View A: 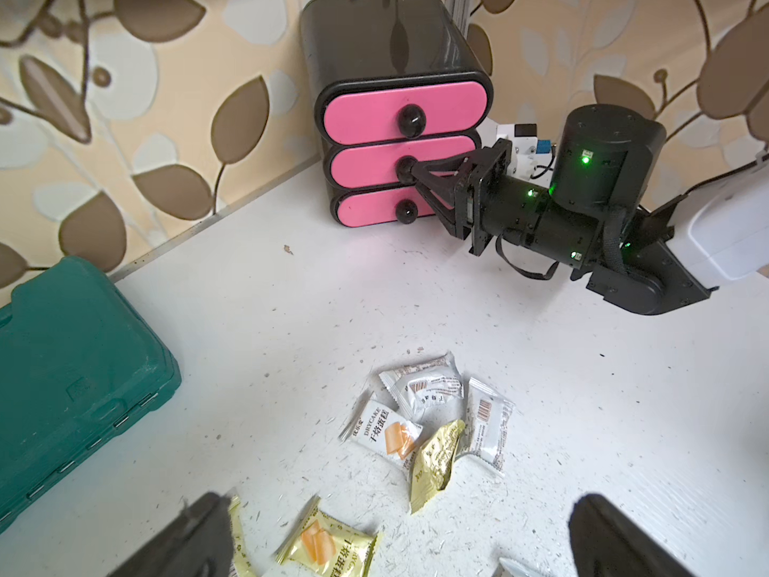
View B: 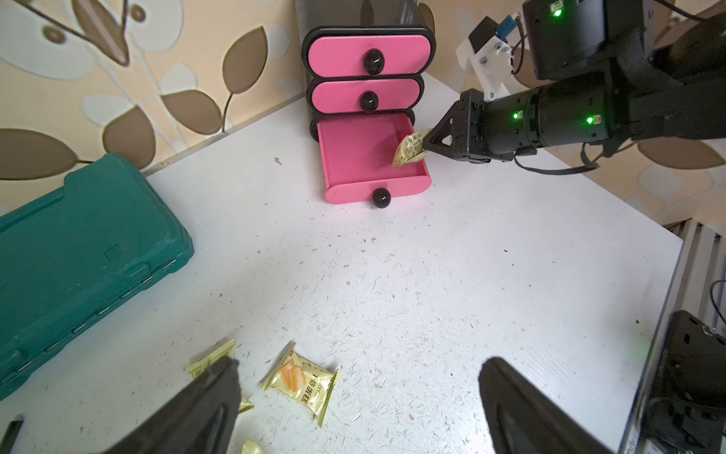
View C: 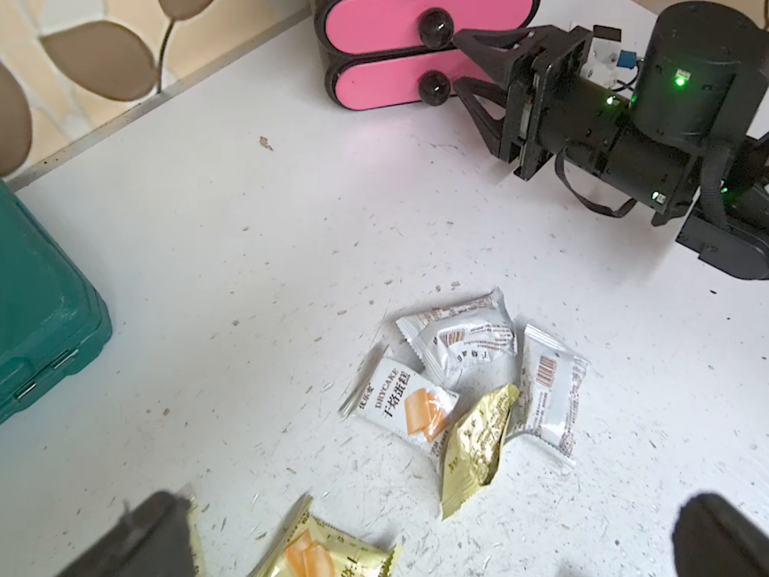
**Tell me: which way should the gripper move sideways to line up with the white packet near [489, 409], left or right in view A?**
right

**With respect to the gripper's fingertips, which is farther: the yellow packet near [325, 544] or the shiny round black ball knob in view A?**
shiny round black ball knob

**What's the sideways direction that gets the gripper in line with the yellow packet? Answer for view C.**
left

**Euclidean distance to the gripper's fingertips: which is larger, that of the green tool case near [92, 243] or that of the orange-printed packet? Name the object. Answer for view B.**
green tool case

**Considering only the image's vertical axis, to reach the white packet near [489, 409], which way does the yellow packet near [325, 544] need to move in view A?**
up

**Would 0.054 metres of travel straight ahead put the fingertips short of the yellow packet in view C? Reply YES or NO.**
YES

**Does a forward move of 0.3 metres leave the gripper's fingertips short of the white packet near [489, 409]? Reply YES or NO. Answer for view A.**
NO

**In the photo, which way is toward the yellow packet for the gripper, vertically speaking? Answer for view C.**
down

